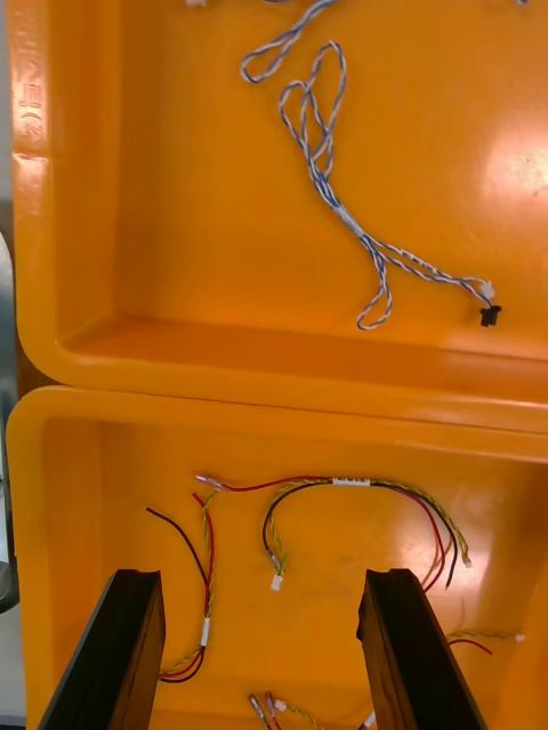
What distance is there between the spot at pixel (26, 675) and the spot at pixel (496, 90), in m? 0.395
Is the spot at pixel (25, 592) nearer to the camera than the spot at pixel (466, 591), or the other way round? spot at pixel (25, 592)
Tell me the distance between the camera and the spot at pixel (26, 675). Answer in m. 0.247
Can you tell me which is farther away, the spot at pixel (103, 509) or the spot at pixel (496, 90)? spot at pixel (103, 509)
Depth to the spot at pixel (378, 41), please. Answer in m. 0.213
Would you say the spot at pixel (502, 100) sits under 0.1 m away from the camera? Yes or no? No.
